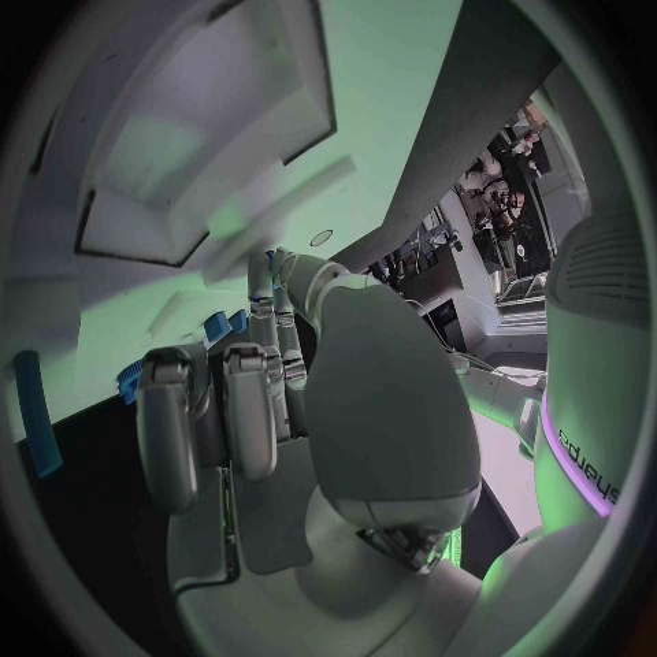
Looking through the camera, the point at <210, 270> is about 10cm away.
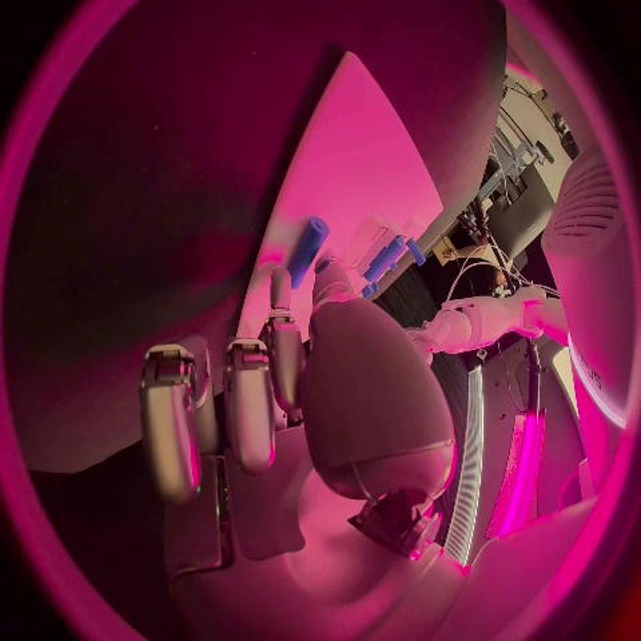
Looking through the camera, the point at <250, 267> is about 12cm away.
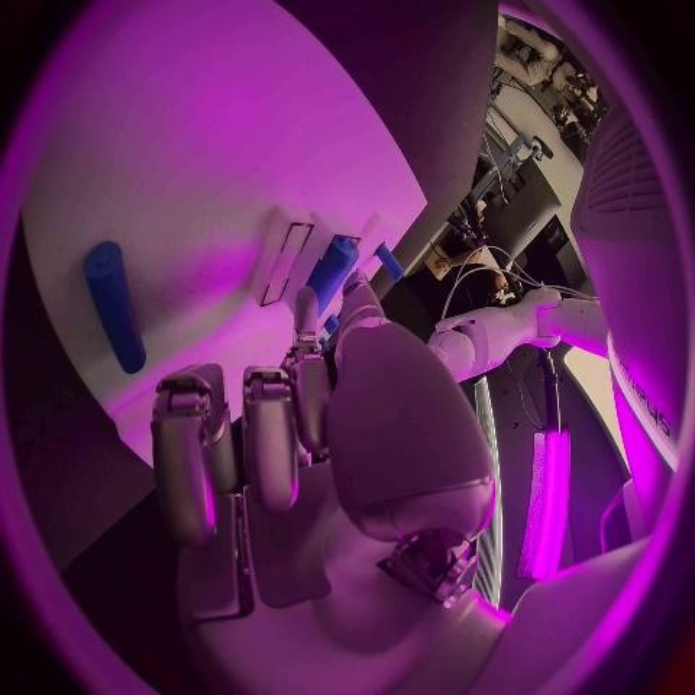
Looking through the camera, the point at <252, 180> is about 7cm away.
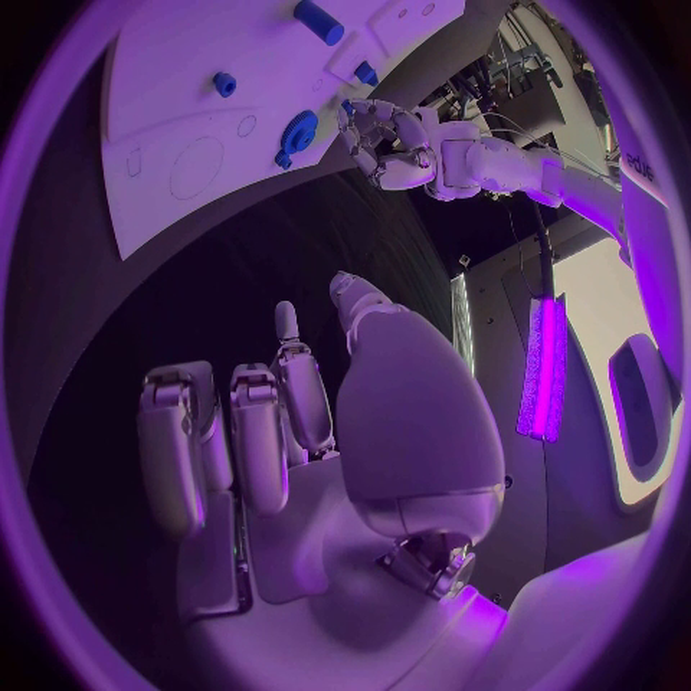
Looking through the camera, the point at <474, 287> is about 246cm away.
